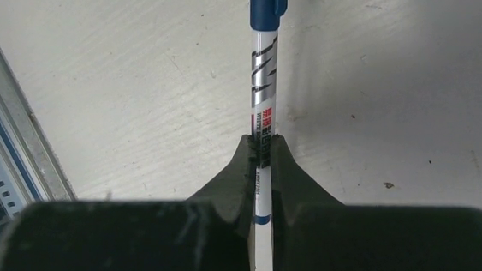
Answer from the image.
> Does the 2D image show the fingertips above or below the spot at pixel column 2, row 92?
below
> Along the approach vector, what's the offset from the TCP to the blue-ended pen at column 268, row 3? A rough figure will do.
2 cm
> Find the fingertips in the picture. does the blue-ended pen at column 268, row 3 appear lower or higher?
higher
